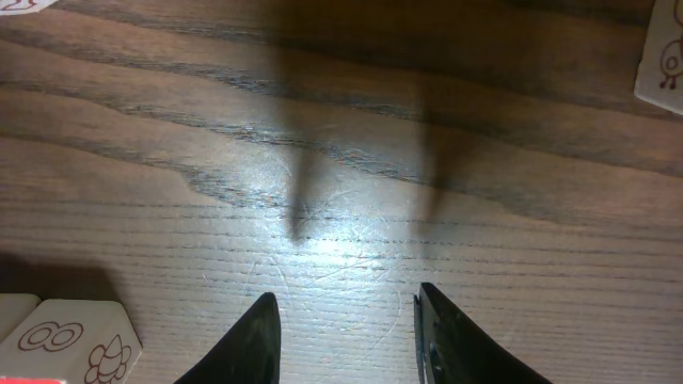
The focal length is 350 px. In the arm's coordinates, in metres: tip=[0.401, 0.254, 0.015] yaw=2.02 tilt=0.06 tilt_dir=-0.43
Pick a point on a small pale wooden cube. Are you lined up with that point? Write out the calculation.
Small pale wooden cube: pixel (72, 345)
Going straight down, the gripper lands at: (341, 266)
Gap right in the image ≈ -0.090 m
Gap up in the image ≈ -0.025 m
Image right, in the arm's axes = (cos(yaw), sin(yaw)) = (cos(2.02), sin(2.02)) = (-0.434, 0.901)
Image up, in the arm's axes = (-sin(yaw), cos(yaw)) = (-0.901, -0.434)
Move = gap right * image right + gap up * image up = -0.090 * (-0.434, 0.901) + (-0.025) * (-0.901, -0.434) = (0.062, -0.070) m
Goal = tip + move = (0.401, 0.254) + (0.062, -0.070) = (0.463, 0.184) m
Length of the move = sqrt(0.062^2 + (-0.070)^2) = 0.094 m
Lined up (within 0.02 m)? 0.094 >= 0.02, so no
